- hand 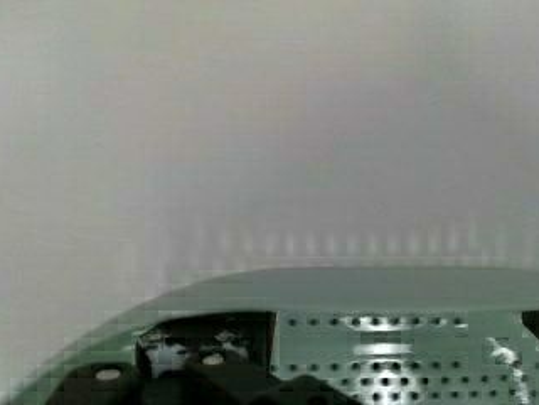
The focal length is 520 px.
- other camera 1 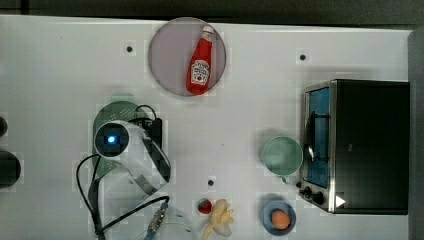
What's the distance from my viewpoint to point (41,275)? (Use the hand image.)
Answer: about 7.7 inches
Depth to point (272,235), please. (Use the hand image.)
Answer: about 7.5 inches
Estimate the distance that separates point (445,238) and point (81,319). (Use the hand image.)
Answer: about 5.4 inches
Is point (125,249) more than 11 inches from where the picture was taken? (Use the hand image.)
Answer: nope
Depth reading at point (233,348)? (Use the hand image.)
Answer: about 4.3 inches
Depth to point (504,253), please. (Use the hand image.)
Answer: about 7.2 inches
